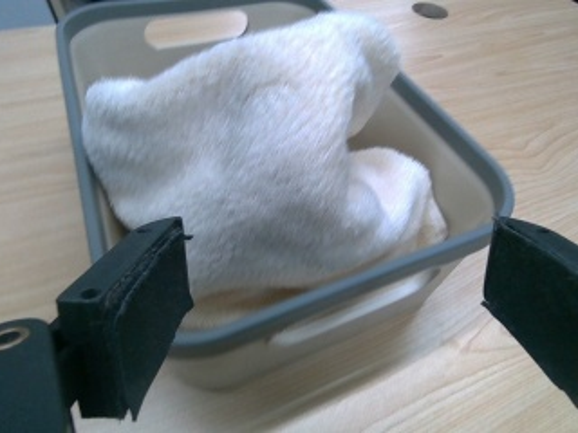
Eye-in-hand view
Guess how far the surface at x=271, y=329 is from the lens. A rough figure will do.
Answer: 144 millimeters.
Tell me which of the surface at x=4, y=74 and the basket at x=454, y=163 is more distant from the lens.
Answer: The surface at x=4, y=74.
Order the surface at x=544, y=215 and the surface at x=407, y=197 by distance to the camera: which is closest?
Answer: The surface at x=407, y=197.
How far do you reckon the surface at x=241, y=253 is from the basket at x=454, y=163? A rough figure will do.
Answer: 141 millimeters.
